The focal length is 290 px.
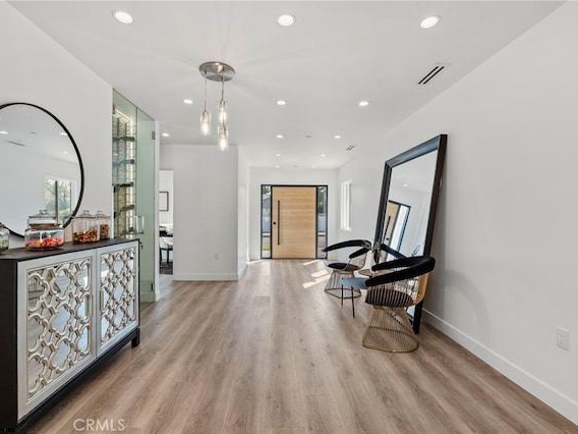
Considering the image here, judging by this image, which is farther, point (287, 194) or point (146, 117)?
point (287, 194)

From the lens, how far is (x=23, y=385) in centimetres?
147

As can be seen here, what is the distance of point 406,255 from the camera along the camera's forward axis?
3.57m

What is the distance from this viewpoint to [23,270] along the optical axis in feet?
4.85

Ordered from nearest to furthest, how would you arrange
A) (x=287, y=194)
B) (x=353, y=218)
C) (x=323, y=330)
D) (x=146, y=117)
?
1. (x=323, y=330)
2. (x=146, y=117)
3. (x=353, y=218)
4. (x=287, y=194)

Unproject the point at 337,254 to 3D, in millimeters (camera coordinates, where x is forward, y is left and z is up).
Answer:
(8056, -1329, -1029)

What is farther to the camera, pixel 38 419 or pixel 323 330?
pixel 323 330

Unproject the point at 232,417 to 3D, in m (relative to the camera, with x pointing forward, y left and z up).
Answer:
(1.76, 0.35, -1.23)

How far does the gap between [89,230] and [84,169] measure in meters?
0.67

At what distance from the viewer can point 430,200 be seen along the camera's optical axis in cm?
312

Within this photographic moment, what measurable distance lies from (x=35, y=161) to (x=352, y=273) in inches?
159

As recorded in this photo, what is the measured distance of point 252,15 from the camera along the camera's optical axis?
1.89 metres

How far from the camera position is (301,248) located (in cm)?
814

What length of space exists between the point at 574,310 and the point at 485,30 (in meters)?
1.92

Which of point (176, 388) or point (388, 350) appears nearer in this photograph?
point (176, 388)

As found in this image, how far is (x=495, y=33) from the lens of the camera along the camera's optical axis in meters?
2.11

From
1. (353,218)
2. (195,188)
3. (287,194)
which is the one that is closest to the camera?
(195,188)

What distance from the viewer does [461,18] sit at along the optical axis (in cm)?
195

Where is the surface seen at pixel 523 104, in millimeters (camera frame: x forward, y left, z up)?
(2149, -1694, 814)

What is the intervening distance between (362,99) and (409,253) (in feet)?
6.12

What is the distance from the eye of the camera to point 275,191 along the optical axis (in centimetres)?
808

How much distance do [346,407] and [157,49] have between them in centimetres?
293

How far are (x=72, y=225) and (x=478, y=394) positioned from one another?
322cm
